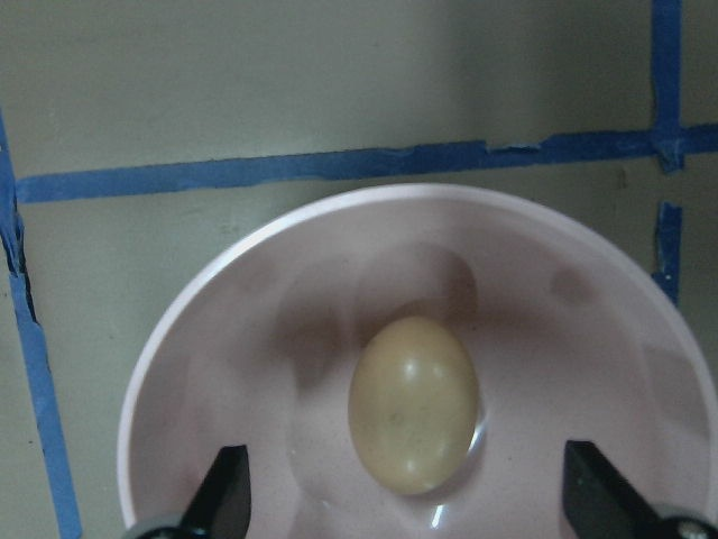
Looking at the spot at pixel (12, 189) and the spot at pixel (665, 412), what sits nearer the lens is the spot at pixel (665, 412).
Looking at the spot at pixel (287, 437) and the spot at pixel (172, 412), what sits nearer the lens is the spot at pixel (172, 412).
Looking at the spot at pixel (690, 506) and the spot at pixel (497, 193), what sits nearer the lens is the spot at pixel (690, 506).
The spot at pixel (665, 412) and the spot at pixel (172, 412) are 5.3 inches apart.
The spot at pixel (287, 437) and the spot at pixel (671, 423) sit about 4.9 inches from each other.
